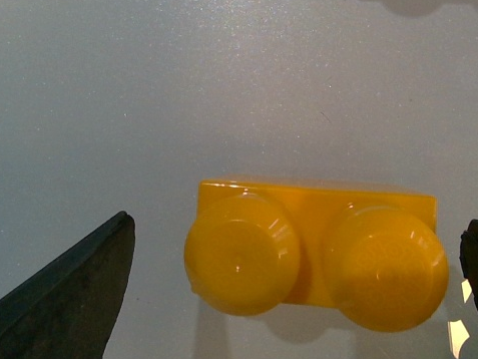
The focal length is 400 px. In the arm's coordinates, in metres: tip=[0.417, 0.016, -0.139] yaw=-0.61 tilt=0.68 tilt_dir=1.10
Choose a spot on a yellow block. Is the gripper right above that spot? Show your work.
Yellow block: at (315, 262)
Where the gripper would land: (294, 229)
Gap right in the image ≈ 0.006 m
Gap up in the image ≈ -0.008 m
Image right, in the arm's axes = (cos(yaw), sin(yaw)) = (cos(-0.61), sin(-0.61)) = (0.820, -0.573)
Image up, in the arm's axes = (-sin(yaw), cos(yaw)) = (0.573, 0.820)
Move = gap right · image right + gap up · image up = 0.006 · (0.820, -0.573) + (-0.008) · (0.573, 0.820) = (0.000, -0.010) m
New position = tip + move = (0.417, 0.016) + (0.000, -0.010) = (0.417, 0.006) m
Distance to move = √(0.000² + (-0.010)²) = 0.010 m
Lined up (within 0.02 m)? 0.010 < 0.02, so yes
